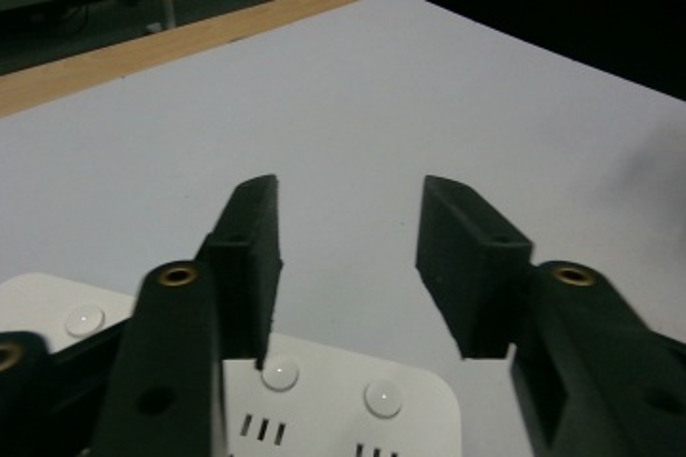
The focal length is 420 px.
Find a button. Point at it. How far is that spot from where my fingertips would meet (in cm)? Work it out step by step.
Where the fingertips would meet: pixel (357, 236), depth ≈ 11.2 cm
Button: pixel (383, 395), depth ≈ 16.2 cm
Ahead = object depth - fingertip depth = 16.2 - 11.2 = 5.0 cm
Right of the fingertips ≈ 1.5 cm
Down from the fingertips ≈ 6.3 cm
Distance = sqrt(ahead^2 + right^2 + down^2) = sqrt(5.0^2 + 1.5^2 + 6.3^2) = 8.2 cm
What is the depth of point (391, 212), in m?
0.278
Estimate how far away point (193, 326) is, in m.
0.064
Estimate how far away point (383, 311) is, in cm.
22.6
